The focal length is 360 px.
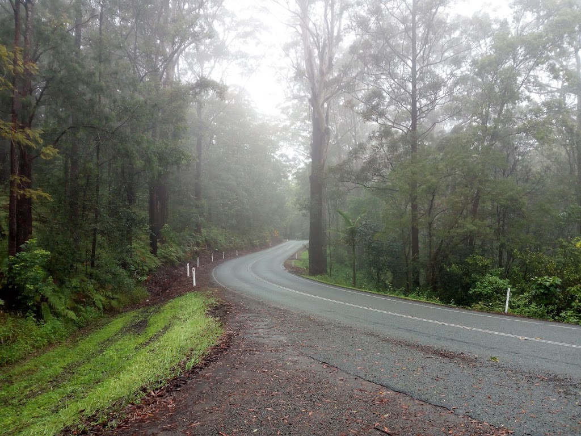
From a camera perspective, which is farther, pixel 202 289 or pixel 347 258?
pixel 347 258

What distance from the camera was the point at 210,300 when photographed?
11656 mm

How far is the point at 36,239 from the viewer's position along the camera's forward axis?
34.6 feet

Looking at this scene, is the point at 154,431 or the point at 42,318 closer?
the point at 154,431

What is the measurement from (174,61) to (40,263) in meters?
15.2

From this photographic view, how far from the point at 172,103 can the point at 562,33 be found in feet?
64.6

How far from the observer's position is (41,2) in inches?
520

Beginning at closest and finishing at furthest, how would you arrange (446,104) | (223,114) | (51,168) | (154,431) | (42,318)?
(154,431) < (42,318) < (51,168) < (446,104) < (223,114)

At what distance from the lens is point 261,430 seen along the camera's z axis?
12.0ft

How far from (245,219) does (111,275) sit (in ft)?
96.4

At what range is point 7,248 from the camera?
38.0ft

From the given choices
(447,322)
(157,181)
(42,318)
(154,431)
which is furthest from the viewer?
(157,181)

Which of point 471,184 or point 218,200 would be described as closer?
point 471,184

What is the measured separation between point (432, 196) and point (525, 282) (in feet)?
18.4

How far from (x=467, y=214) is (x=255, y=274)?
1155 centimetres

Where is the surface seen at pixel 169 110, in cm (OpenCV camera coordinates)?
(-598, -531, 1792)

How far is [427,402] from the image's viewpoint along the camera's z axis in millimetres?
4188

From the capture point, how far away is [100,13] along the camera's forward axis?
14.5 meters

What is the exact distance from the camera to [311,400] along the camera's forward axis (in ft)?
14.1

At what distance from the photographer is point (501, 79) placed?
18234mm

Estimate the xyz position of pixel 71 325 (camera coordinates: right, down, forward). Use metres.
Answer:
(-6.65, 3.25, 10.98)

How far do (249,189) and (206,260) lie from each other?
16992 millimetres

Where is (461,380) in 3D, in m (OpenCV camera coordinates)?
(2.30, 2.18, 4.85)
